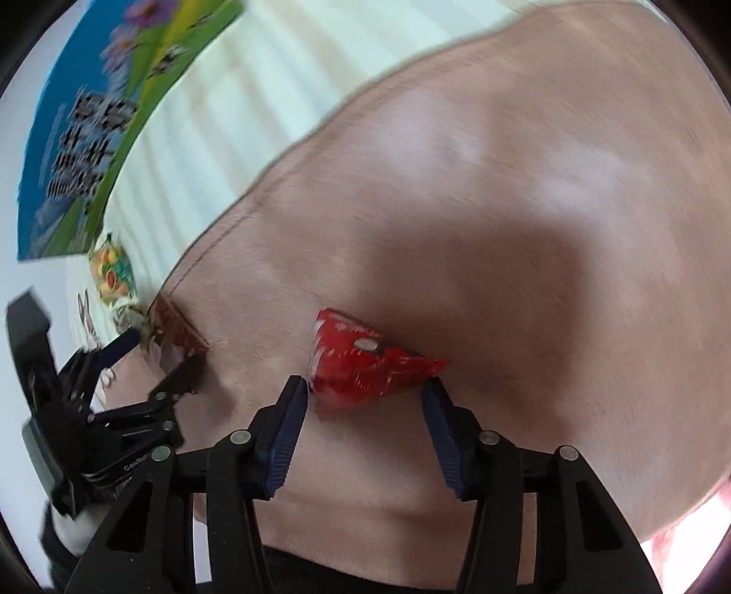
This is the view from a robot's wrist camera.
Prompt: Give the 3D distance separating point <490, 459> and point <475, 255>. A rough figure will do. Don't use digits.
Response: sixty-seven millimetres

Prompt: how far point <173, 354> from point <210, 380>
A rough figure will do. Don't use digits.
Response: forty-four millimetres

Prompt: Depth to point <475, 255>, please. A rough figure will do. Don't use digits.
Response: ninety-four millimetres

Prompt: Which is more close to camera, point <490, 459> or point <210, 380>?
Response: point <490, 459>

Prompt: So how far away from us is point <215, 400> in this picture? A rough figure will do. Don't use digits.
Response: one hundred seventy-nine millimetres

